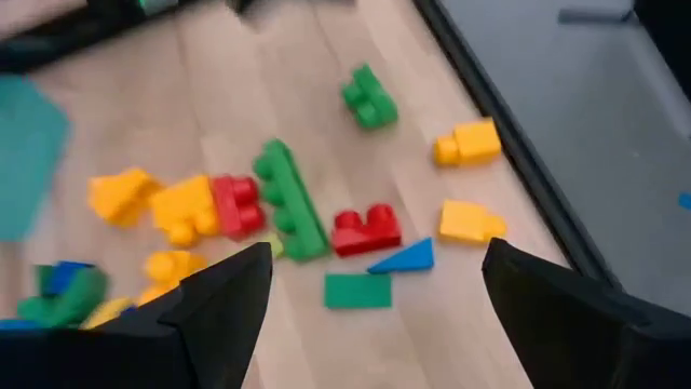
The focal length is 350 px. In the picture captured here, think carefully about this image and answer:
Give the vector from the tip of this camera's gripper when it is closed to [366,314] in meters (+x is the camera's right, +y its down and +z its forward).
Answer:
(0.010, 0.093, 0.218)

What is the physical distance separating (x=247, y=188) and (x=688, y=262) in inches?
50.99

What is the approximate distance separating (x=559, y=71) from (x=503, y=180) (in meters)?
1.218

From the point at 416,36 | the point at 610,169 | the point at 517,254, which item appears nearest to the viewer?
the point at 517,254

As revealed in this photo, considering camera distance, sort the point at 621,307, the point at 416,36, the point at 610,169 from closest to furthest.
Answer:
the point at 621,307 < the point at 416,36 < the point at 610,169

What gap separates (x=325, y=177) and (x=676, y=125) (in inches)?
54.02

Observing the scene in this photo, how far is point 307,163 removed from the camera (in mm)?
389

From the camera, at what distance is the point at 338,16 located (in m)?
0.454

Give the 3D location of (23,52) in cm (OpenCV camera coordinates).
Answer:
(-44.0, -19.6, 47.3)

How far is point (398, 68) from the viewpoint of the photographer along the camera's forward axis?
1.348 feet

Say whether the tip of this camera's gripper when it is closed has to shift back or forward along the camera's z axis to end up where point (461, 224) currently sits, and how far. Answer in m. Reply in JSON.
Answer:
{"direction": "forward", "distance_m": 0.205}

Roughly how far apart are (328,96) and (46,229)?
1.223ft

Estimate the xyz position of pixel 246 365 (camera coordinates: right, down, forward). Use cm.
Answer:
(-2.5, 4.2, 8.7)

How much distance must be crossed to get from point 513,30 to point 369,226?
1.407m

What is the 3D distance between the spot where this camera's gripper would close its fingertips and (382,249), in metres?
0.237

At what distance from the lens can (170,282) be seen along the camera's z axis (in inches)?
12.69

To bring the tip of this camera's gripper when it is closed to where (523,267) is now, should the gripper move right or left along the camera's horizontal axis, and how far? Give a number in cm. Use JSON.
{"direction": "right", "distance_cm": 3.4}

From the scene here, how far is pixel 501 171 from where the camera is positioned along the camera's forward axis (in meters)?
0.349

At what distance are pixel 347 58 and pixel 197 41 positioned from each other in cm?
21.9

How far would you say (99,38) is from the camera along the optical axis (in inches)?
19.34

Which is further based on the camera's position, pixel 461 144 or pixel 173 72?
pixel 173 72

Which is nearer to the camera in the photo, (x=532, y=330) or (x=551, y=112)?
(x=532, y=330)

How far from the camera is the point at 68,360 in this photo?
1.46 inches

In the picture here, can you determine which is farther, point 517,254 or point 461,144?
point 461,144

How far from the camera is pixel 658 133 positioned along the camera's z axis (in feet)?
3.759

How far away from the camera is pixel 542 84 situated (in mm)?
1278

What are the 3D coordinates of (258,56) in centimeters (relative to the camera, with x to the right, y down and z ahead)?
(-11.3, -18.1, 45.3)
